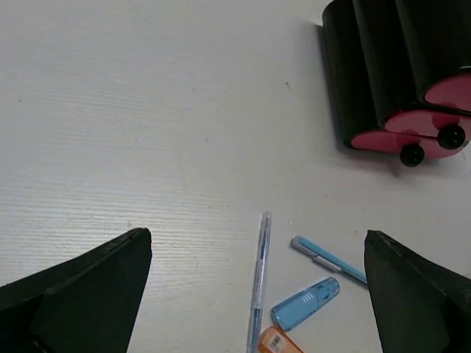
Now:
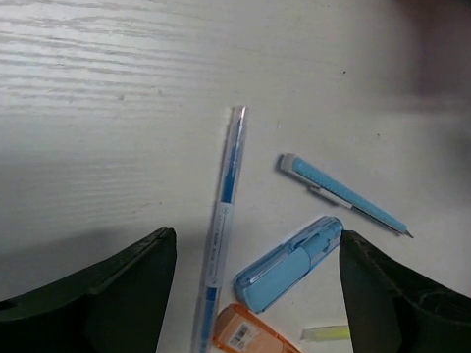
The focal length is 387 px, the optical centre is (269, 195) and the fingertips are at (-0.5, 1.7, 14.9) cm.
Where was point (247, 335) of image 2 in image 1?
[280, 343]
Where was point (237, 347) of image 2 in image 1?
[274, 350]
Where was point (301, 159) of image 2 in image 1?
[306, 239]
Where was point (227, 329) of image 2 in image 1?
[267, 336]
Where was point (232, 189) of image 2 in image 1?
[265, 250]
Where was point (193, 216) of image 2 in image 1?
[245, 267]
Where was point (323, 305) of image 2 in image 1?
[333, 341]
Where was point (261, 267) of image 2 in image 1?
[286, 301]
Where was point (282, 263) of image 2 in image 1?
[299, 299]
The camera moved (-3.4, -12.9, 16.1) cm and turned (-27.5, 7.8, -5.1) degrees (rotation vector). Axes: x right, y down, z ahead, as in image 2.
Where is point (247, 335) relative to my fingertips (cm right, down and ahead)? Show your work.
Match in image 1: (280, 343)
Lens distortion: small
Without the rotation = (280, 343) rotated by (27.5, -7.8, 5.1) degrees = (223, 149)
Parallax in y = 149 − 335 = -186 px
Pixels from centre = 149 − 195 = -46 px
Depth = (focal length × move down − pixels from centre × move ahead) / parallax = (387 × (-12.9) − (-46) × 16.1) / (-186) = (-4992.3 − (-740.6)) / (-186) = -4251.7 / (-186) = 22.9 cm
Right of the camera ≈ -1.3 cm
Down from the camera ≈ 8.4 cm
From the fingertips = (right, down, depth) − fingertips = (-1.3, 8.4, 22.9) − (-0.5, 1.7, 14.9) = (-0.8, 6.7, 8.0) cm
Would closing now pinch that exact spot? no
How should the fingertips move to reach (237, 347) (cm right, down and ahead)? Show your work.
Match in image 1: (274, 350)
Lens distortion: small
Without the rotation = (274, 350) rotated by (27.5, -7.8, 5.1) degrees = (217, 155)
Parallax in y = 155 − 347 = -192 px
Pixels from centre = 155 − 195 = -40 px
Depth = (focal length × move down − pixels from centre × move ahead) / parallax = (387 × (-12.9) − (-40) × 16.1) / (-192) = (-4992.3 − (-644)) / (-192) = -4348.3 / (-192) = 22.6 cm
Right of the camera = (x − centre x) × depth / focal length = (237 − 269) × 22.6 / 387 = -1.9 cm
Down from the camera = (y − centre y) × depth / focal length = (347 − 195) × 22.6 / 387 = 8.9 cm
From the fingertips = (right, down, depth) − fingertips = (-1.9, 8.9, 22.6) − (-0.5, 1.7, 14.9) = (-1.4, 7.2, 7.7) cm
Would closing now pinch that exact spot? no
